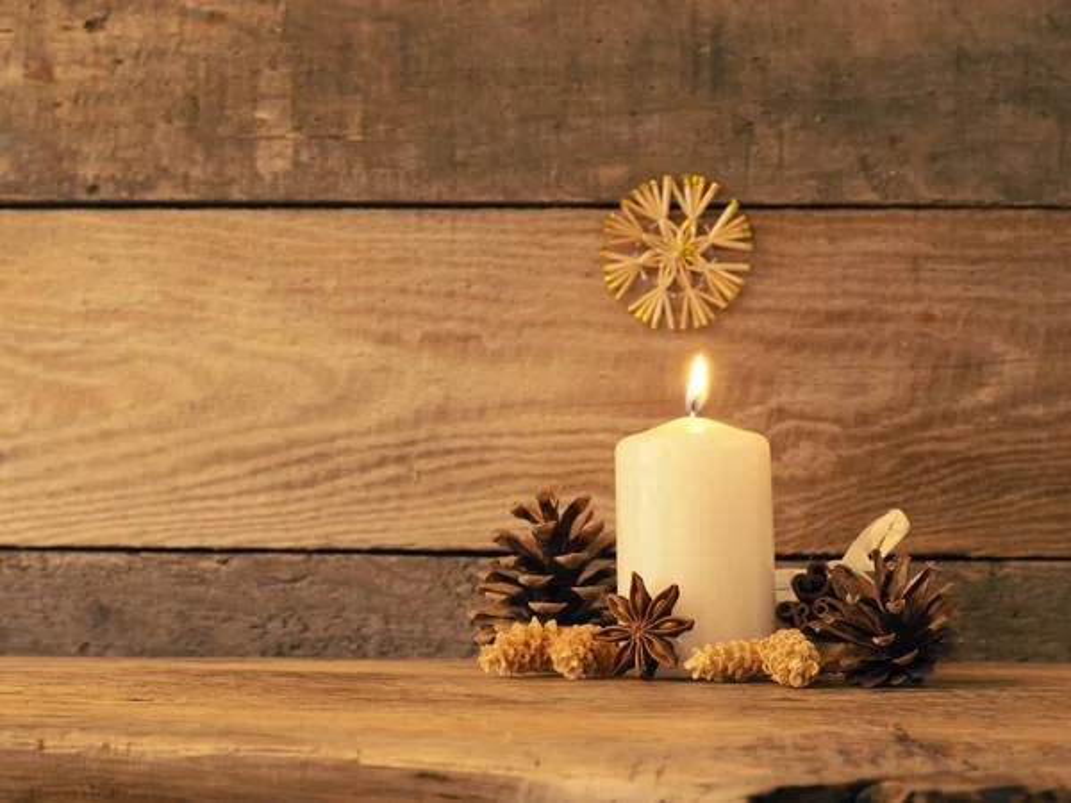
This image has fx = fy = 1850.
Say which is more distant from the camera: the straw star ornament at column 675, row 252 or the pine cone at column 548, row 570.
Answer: the straw star ornament
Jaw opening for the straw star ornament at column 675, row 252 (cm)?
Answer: 6.1 cm
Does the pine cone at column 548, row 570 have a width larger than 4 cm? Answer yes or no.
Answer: yes
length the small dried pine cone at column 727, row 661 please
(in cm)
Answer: 2.5 cm
